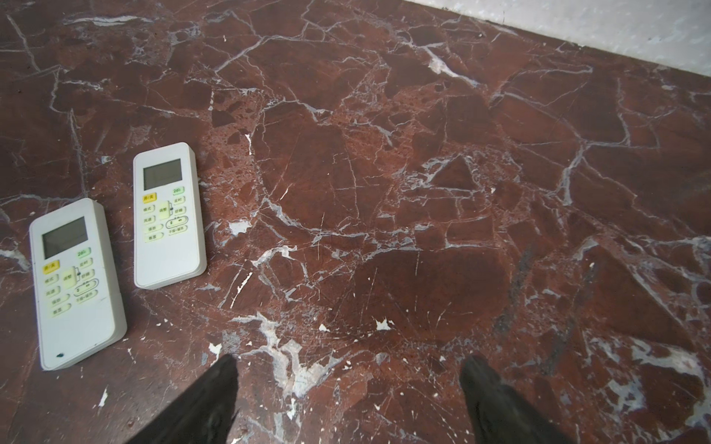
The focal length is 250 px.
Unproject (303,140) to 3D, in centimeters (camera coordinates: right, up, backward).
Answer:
(-4.7, 8.6, -27.6)

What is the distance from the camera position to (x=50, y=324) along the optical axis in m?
0.20

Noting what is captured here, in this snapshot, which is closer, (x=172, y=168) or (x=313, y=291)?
(x=313, y=291)

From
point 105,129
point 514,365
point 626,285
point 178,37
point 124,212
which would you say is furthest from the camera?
point 178,37

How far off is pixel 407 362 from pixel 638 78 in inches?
16.27

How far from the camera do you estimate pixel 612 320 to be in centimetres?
20.9

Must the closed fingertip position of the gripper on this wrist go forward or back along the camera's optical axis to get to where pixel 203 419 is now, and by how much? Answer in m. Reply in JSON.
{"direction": "back", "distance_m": 0.022}

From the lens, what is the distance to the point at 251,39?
333 mm

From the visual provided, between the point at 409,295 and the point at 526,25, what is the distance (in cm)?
40.2

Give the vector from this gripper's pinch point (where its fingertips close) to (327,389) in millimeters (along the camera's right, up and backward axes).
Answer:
(-14, -70, -100)

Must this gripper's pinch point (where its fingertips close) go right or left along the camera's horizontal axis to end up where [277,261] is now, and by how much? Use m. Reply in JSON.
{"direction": "left", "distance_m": 0.062}

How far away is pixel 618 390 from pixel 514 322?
8.3 centimetres

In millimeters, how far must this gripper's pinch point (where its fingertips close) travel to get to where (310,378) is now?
124

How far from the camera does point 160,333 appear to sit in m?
0.21

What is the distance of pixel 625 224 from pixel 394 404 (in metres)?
0.27

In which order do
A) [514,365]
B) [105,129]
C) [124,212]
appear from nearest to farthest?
[514,365]
[124,212]
[105,129]

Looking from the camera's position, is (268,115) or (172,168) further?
(268,115)

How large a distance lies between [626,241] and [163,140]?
1.560ft

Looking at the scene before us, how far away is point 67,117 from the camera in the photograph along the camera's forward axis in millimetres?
292

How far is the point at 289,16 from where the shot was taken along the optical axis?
0.35 m

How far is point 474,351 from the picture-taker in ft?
0.66

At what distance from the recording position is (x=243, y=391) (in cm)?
19.5

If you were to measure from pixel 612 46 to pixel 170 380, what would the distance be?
61.7cm

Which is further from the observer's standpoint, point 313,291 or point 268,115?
point 268,115

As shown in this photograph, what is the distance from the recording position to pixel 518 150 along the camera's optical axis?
267 mm

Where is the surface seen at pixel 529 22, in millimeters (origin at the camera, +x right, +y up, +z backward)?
(257, 265, -350)

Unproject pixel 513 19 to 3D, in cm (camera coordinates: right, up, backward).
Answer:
(23.7, 27.1, -35.4)
